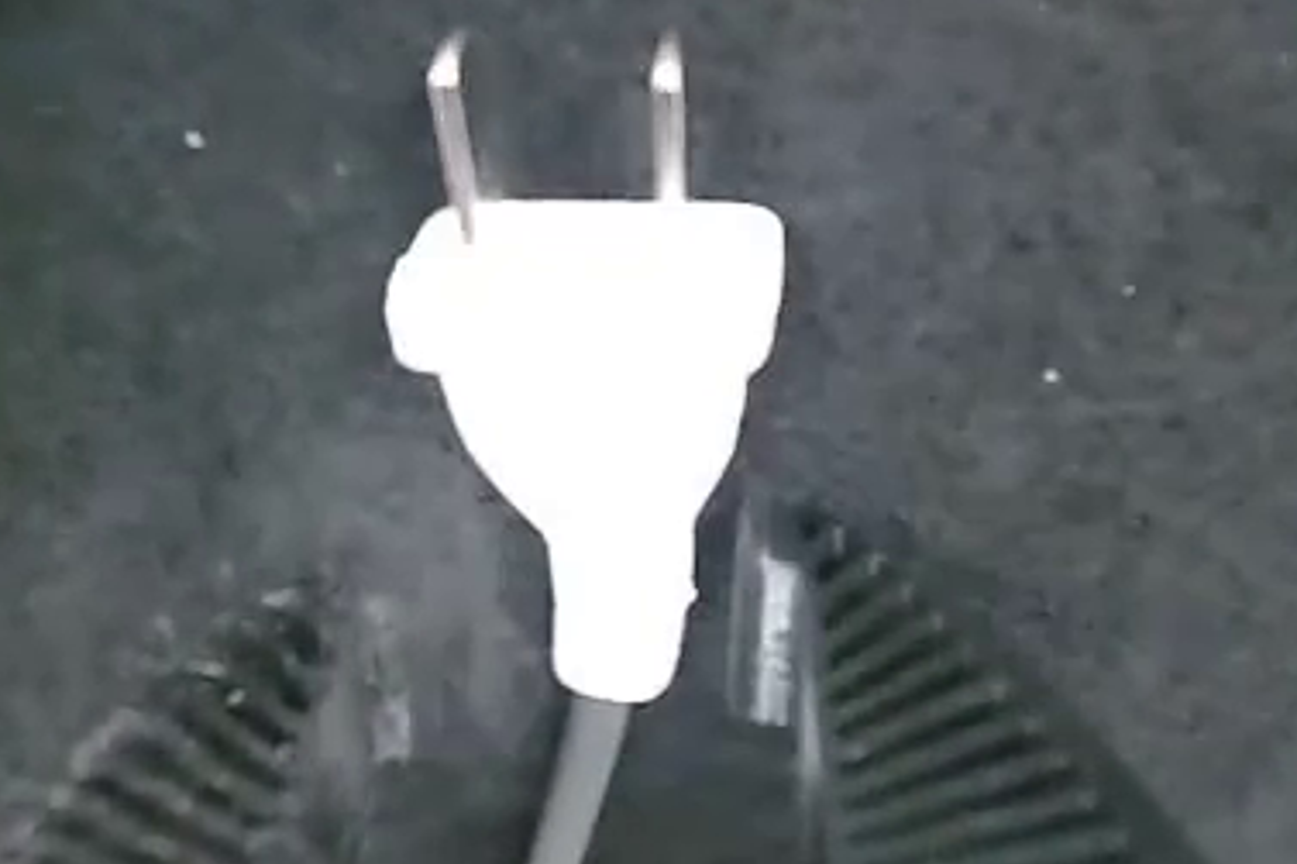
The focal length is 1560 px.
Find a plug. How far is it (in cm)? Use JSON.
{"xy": [596, 335], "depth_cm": 9.6}
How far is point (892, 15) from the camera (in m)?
0.095
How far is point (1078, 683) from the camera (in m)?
0.117
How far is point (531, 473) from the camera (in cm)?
10.2
